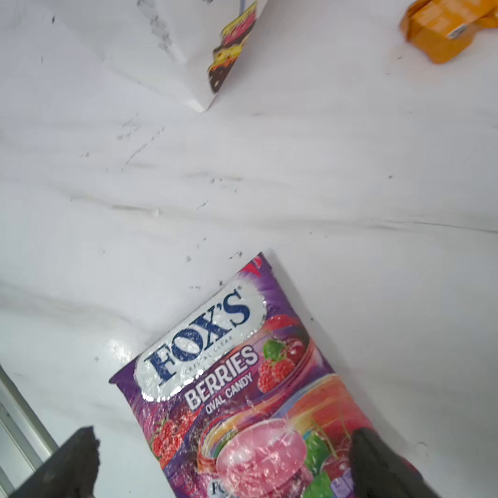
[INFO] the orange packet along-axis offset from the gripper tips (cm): 19.4
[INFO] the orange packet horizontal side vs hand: right
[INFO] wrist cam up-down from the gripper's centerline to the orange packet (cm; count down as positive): -13.1
